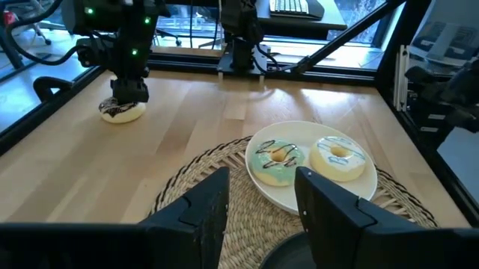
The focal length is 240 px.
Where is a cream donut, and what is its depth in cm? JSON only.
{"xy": [337, 155], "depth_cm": 37.0}
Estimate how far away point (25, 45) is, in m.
2.760
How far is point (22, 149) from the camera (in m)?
0.402
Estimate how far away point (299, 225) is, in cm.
31.5
